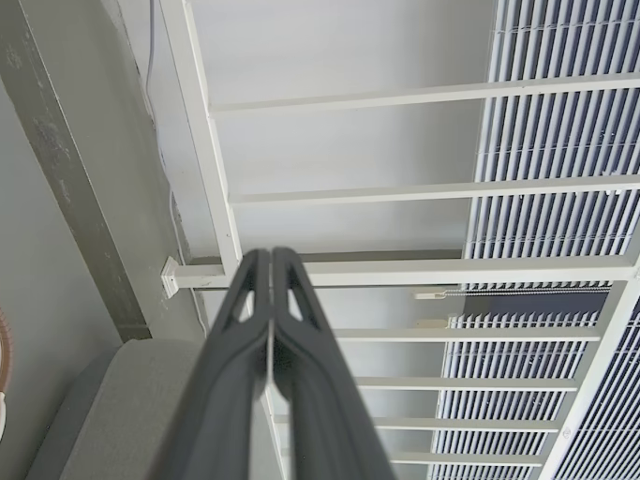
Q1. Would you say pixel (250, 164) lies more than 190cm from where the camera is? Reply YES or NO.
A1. NO.

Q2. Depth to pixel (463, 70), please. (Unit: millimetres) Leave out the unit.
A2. 956

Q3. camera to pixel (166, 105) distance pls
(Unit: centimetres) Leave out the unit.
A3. 95

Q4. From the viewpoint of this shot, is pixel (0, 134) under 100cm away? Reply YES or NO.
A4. YES.

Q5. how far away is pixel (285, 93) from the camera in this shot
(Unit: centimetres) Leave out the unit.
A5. 98

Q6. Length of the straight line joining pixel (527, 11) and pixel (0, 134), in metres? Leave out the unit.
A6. 0.79

